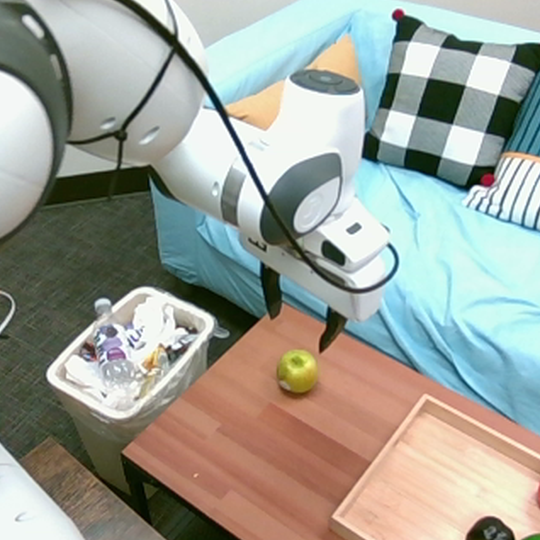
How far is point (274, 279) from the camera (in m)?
0.84
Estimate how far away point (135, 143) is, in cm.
41.4
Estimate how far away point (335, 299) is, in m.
0.76
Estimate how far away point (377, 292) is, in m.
0.73
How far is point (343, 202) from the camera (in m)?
0.69
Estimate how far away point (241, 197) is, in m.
0.60
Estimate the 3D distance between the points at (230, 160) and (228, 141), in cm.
2.0
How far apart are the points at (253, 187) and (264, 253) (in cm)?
23.4
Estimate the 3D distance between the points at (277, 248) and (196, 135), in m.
0.21
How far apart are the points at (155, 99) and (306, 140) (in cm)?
23.9
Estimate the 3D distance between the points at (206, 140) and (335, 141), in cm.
12.1
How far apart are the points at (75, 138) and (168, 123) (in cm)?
5.8
